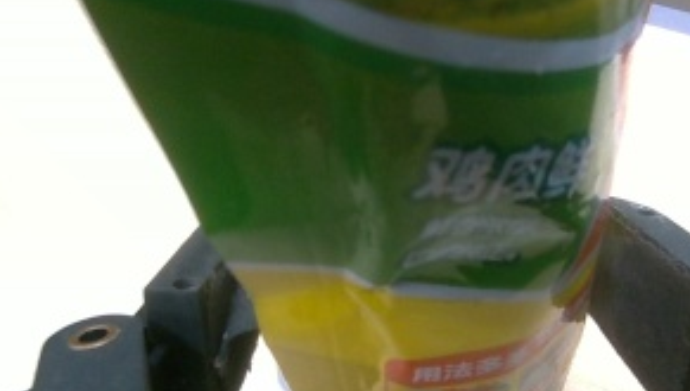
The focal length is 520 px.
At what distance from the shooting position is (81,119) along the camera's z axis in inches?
11.09

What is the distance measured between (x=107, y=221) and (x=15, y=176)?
62mm

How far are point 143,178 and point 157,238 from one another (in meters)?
0.042

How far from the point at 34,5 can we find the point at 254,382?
0.379 m

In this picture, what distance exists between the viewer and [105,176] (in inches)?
9.59

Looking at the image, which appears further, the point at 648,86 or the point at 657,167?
the point at 648,86

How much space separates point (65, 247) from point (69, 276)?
1.7cm

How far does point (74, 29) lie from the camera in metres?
0.370

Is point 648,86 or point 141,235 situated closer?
point 141,235

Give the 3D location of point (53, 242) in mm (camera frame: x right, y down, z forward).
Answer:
(-116, 19, 213)

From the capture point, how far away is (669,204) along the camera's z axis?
210 mm

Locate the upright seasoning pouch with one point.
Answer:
(378,183)

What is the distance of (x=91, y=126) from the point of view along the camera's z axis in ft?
0.905

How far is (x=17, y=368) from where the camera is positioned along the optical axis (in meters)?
0.171

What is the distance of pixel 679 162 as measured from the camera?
0.232 m

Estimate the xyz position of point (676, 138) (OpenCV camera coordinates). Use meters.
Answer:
(0.166, -0.028, 0.245)

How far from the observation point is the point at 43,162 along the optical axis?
0.834 ft
